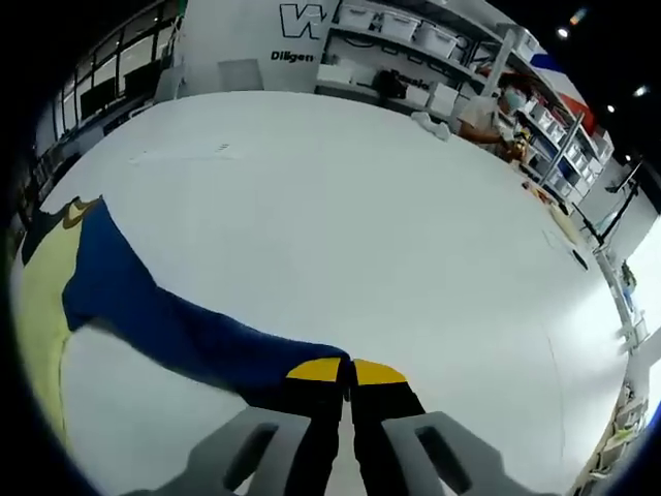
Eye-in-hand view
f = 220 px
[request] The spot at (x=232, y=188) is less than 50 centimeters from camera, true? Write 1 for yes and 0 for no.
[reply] 1
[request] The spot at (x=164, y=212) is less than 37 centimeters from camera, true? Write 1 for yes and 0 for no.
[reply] 1
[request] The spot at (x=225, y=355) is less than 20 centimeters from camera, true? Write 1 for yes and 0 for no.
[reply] 1
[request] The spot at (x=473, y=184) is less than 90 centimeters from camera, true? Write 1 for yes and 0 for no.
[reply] 1
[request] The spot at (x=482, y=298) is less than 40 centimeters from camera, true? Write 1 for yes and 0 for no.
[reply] 1
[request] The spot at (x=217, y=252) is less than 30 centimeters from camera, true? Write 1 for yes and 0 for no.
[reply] 1
